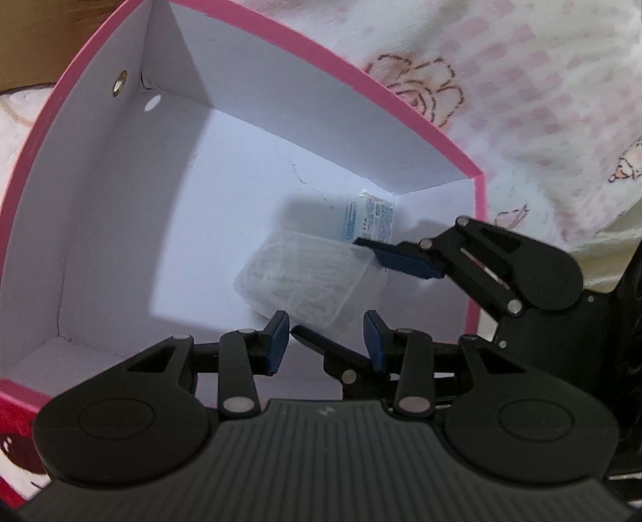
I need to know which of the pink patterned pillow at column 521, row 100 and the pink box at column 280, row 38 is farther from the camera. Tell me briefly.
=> The pink patterned pillow, it's more distant.
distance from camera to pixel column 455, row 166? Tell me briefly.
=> Depth: 24.2 centimetres.
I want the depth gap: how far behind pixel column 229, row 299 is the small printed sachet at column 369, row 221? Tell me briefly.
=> I'd say 6.8 centimetres.
